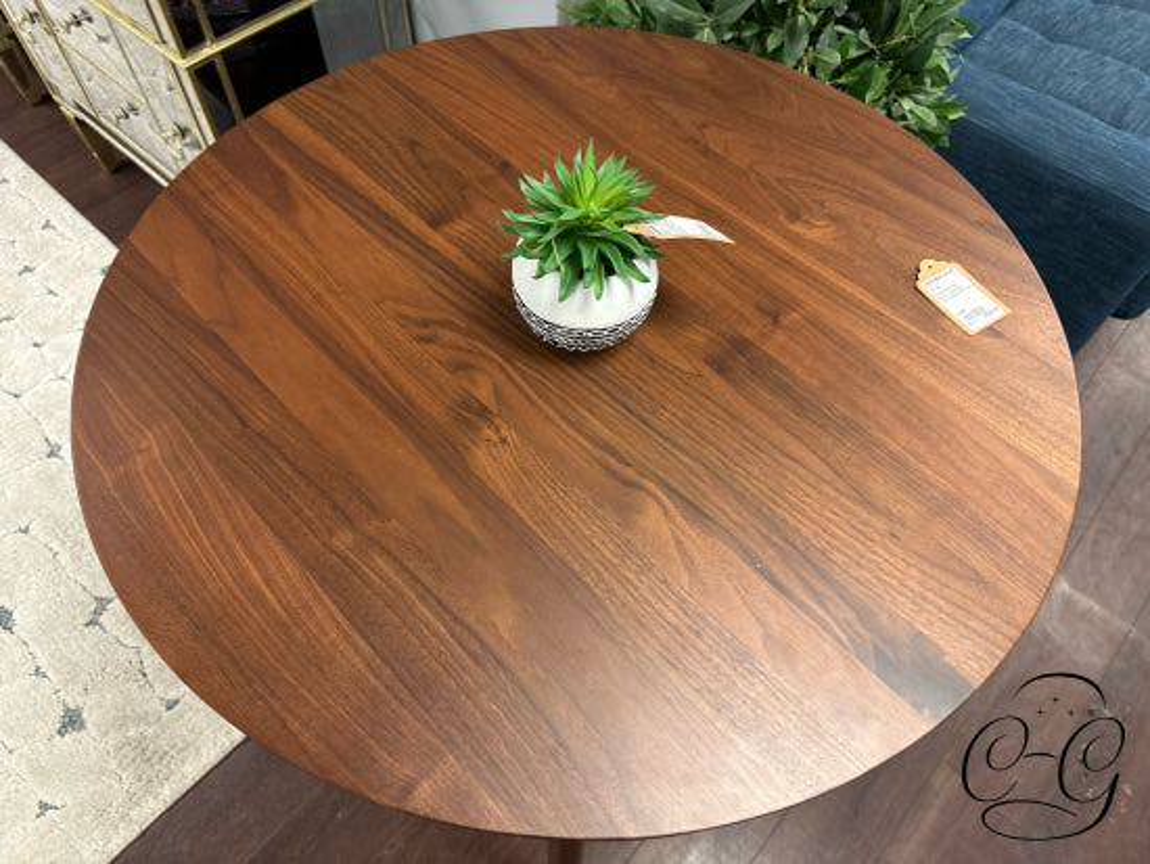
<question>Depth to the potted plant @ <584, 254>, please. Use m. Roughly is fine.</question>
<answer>0.92m</answer>
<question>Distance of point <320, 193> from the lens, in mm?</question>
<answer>1110mm</answer>
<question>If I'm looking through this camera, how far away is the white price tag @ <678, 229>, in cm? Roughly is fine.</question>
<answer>101cm</answer>
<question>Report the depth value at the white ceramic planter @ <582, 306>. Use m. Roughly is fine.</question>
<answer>0.97m</answer>
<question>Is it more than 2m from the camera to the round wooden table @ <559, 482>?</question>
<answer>no</answer>
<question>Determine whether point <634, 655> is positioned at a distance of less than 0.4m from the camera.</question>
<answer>no</answer>
